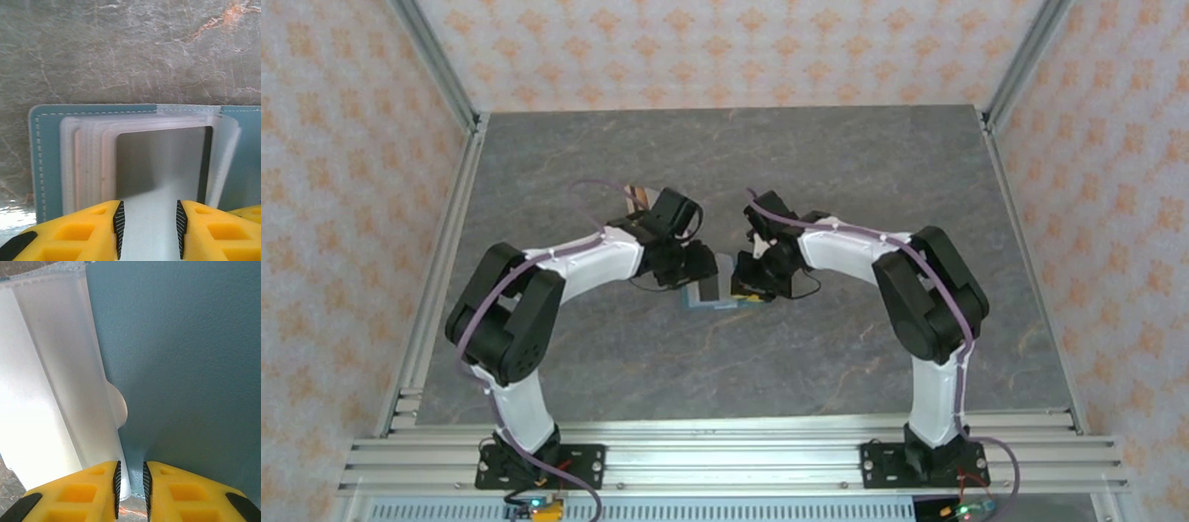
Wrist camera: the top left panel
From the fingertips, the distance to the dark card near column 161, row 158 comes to 3.2 centimetres.
